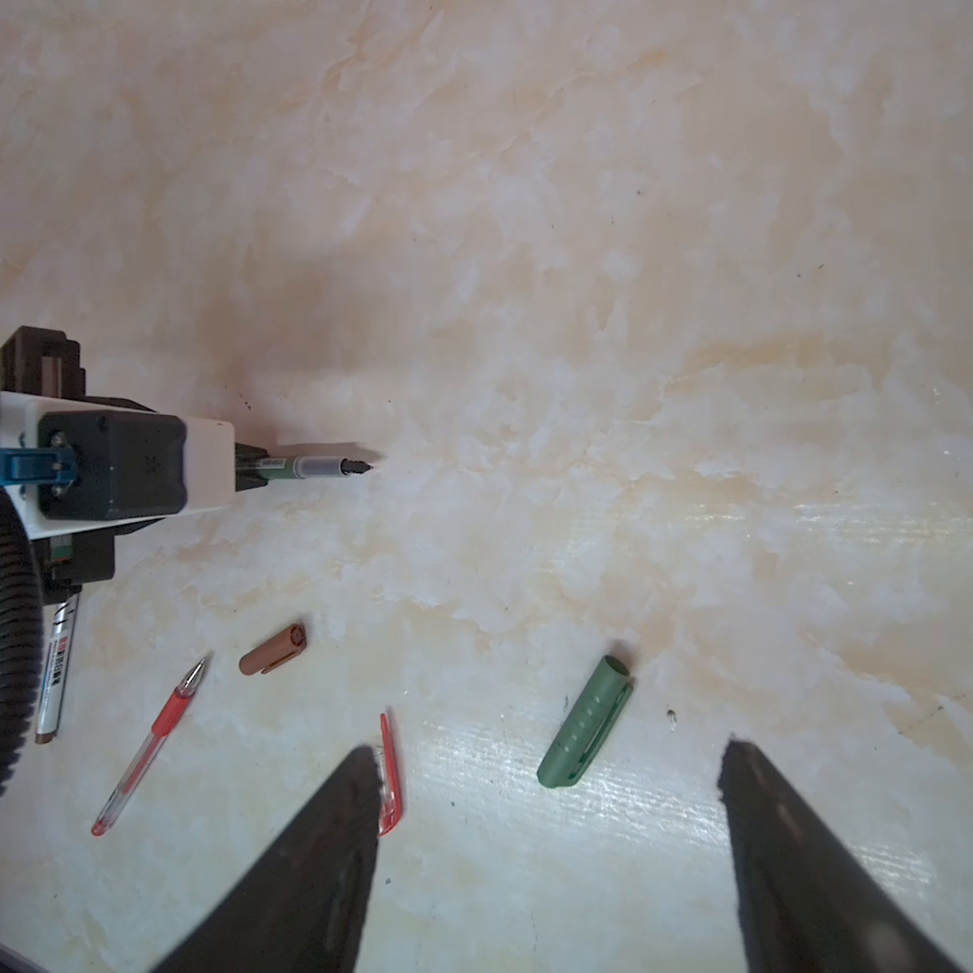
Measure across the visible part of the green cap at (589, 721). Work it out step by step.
Real size: about 5.9 cm
Edges: (551, 787), (623, 664)
Size in pixels = sqrt((623 - 551)^2 + (787 - 664)^2) = 143 px
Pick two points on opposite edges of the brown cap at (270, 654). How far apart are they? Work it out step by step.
Real size: about 4.2 cm
Edges: (242, 673), (305, 632)
Size in pixels = sqrt((305 - 242)^2 + (673 - 632)^2) = 75 px
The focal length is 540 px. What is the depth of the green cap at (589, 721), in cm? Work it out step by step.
Distance from the camera = focal length * real size / size in pixels = 540 * 5.9 / 143 = 22.3 cm
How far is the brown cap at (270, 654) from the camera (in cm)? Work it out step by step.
Distance from the camera = focal length * real size / size in pixels = 540 * 4.2 / 75 = 30.2 cm
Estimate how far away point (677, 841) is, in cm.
21.9
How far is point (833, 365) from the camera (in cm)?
20.8
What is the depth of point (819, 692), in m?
0.20
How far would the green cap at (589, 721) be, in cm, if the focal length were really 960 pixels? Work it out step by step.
Distance from the camera = focal length * real size / size in pixels = 960 * 5.9 / 143 = 39.6 cm
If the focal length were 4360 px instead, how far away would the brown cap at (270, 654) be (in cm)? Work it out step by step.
Distance from the camera = focal length * real size / size in pixels = 4360 * 4.2 / 75 = 244.2 cm
